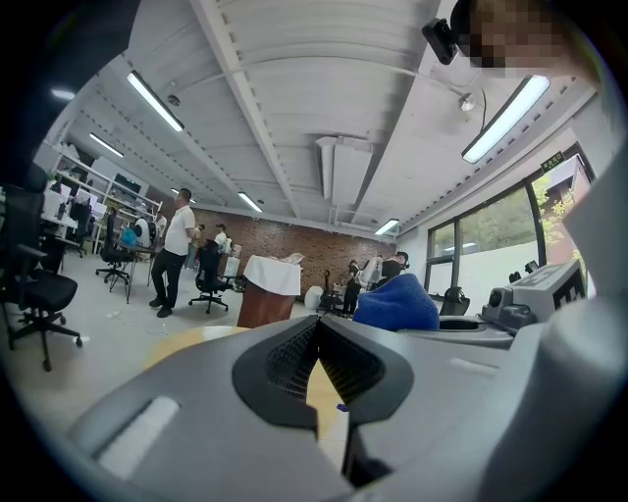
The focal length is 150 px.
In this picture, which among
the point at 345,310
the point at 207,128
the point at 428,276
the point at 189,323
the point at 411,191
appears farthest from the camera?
the point at 345,310

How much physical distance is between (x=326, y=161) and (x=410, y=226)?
9.749 ft

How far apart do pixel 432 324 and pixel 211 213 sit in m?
6.453

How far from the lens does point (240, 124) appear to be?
171.9cm

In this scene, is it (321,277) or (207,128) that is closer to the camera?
(207,128)

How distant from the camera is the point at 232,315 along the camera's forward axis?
6.917ft

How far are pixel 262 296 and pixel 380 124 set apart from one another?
7.364 ft

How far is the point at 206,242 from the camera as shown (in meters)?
1.988

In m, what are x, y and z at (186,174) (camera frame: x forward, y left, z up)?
(3.088, 3.607, 2.022)

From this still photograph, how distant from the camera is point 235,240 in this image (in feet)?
15.341

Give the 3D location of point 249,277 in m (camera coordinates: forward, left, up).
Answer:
(1.021, 0.492, -0.230)

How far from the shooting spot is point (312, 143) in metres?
1.990

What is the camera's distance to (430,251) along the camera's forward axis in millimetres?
3100

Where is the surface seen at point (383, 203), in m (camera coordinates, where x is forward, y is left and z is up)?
(3.195, -1.531, 1.002)

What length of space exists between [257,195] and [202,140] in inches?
85.44

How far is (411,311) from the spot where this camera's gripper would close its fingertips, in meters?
0.075

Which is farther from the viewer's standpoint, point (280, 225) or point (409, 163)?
point (280, 225)

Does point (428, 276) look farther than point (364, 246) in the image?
No

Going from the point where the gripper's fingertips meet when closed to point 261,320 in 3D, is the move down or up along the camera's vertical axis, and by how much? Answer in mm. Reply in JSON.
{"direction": "down", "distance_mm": 506}

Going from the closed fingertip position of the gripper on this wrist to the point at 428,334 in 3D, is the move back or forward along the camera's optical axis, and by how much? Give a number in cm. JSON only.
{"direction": "back", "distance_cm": 2.2}

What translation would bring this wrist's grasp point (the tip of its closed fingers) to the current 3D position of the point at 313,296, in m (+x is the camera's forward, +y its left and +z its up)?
(3.651, 0.097, -1.257)

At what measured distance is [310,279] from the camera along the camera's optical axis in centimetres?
440.2

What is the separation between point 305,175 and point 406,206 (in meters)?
2.351

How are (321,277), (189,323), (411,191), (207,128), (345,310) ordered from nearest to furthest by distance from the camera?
1. (189,323)
2. (207,128)
3. (411,191)
4. (345,310)
5. (321,277)

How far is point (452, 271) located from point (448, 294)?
55.83 inches

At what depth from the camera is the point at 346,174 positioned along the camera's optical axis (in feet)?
6.862

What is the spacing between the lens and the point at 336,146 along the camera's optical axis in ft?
5.352
